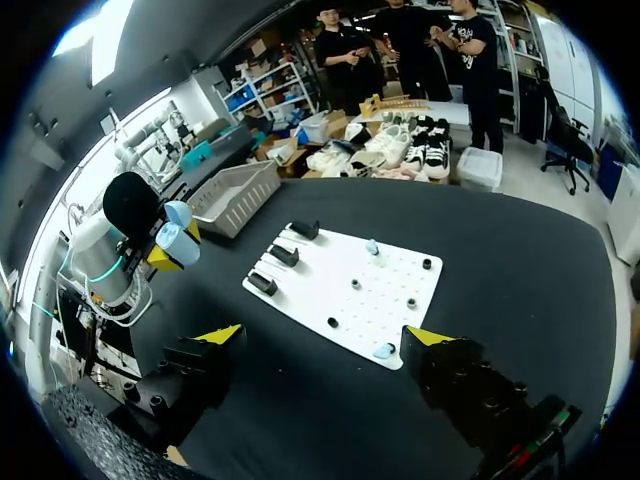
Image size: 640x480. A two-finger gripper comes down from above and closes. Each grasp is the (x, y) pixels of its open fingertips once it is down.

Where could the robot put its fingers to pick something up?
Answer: [[259, 298], [274, 277]]

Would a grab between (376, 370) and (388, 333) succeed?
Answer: Yes

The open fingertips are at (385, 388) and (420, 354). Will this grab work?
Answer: No

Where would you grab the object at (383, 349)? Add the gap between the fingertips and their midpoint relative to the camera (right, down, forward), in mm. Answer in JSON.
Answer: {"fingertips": [[377, 344], [398, 365]], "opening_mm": 35, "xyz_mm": [69, 114, 205]}

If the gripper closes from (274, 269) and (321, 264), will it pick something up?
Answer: No

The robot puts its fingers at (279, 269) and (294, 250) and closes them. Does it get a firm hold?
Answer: Yes

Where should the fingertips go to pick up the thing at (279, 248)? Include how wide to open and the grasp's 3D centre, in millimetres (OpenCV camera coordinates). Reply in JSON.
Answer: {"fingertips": [[267, 262], [311, 257]], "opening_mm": 86, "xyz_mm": [-61, 15, 352]}

